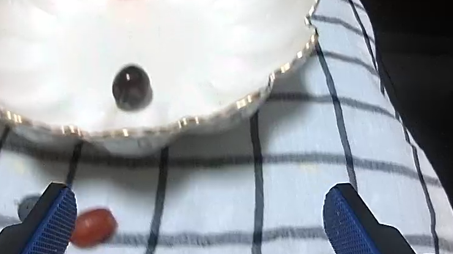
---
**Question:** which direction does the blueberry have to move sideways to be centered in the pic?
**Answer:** right

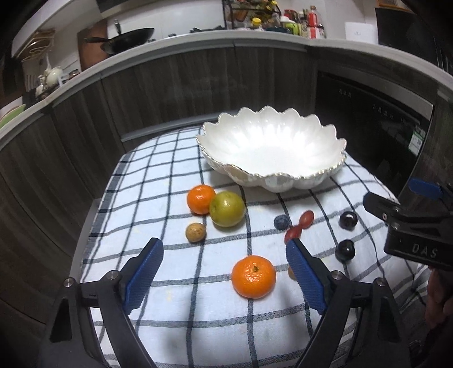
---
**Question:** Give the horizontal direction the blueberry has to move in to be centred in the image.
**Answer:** left

